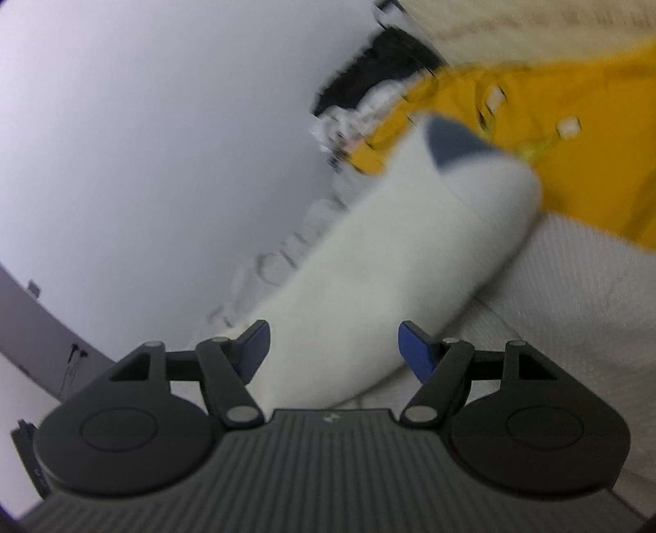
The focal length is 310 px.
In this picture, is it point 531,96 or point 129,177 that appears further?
point 129,177

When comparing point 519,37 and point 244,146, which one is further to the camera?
point 244,146

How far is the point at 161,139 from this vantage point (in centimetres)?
90.8

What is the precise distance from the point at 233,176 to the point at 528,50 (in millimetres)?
983

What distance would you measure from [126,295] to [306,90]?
1.15m

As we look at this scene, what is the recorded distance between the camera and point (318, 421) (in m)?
0.06

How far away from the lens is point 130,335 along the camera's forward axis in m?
1.24

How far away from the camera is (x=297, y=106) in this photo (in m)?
0.97

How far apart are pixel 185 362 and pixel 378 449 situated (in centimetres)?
6.3

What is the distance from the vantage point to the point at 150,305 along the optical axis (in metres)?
1.19

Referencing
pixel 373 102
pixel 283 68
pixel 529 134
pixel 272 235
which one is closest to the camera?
pixel 529 134

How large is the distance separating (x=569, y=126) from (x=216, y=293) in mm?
1285

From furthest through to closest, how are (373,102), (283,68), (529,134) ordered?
(283,68) → (373,102) → (529,134)

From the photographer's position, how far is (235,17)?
0.77 metres

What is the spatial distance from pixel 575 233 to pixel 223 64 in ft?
3.57

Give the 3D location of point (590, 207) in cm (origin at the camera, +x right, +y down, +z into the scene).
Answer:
(18.2, -3.5, 15.7)

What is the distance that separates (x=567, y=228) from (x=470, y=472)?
6.38 inches

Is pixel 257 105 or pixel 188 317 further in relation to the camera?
pixel 188 317

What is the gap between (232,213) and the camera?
43.01 inches

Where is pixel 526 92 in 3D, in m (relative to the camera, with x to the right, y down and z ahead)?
(0.216, -0.184, 0.254)

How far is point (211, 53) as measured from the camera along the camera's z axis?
81.1 cm

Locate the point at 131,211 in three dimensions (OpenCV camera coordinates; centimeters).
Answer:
(-79.4, -17.7, 99.4)

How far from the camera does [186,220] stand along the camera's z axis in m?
1.06
